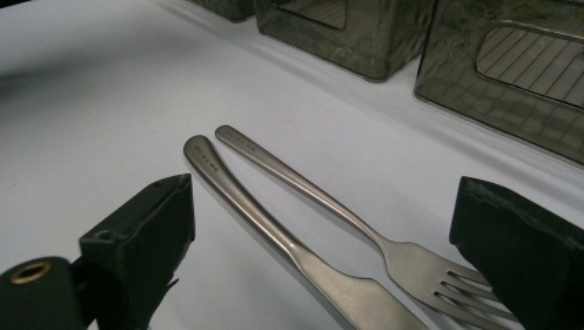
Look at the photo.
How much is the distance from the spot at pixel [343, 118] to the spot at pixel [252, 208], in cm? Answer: 8.7cm
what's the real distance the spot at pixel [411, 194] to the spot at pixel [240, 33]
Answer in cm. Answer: 23.2cm
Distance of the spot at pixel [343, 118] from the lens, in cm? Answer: 19.9cm
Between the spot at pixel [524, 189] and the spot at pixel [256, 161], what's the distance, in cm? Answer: 14.2cm
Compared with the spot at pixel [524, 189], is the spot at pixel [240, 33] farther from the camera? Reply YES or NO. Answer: YES
